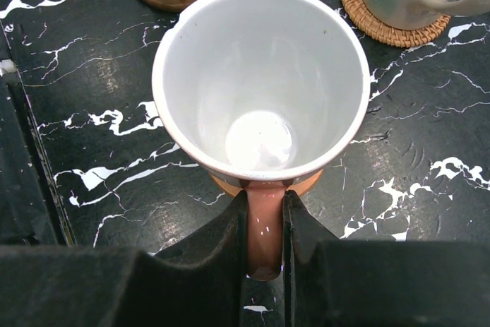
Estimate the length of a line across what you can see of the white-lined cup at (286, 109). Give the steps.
Physical span: about 7.4 cm
Edge pixels: (196, 161), (367, 63)
Apparent span = sqrt((367 - 196)^2 + (161 - 63)^2) = 197 px
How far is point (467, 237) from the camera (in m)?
0.22
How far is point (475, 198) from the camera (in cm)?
23.0
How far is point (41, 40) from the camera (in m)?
0.23
